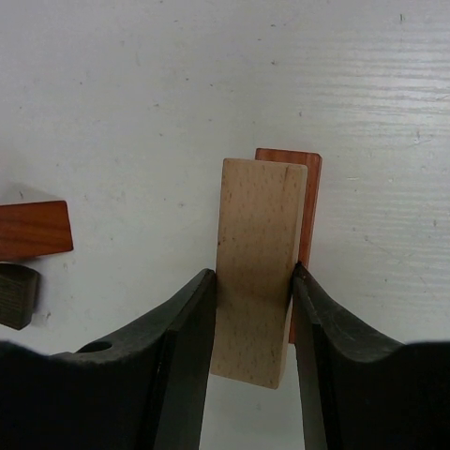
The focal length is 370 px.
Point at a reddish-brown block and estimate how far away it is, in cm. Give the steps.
Pixel: (27, 230)
Endpoints: (22, 204), (27, 257)
Size in pixels = √((27 - 22)² + (257 - 204)²) = 53 px
Physical size ≈ 2.9 cm
Distance = focal length × physical size / size in pixels = 370 × 2.9 / 53 = 20.2 cm
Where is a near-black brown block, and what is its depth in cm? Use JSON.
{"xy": [5, 294], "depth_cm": 20.5}
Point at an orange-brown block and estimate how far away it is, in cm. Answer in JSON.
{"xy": [315, 163], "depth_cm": 16.7}
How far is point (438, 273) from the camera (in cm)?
17.2
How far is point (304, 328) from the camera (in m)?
0.099
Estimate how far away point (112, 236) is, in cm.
20.6
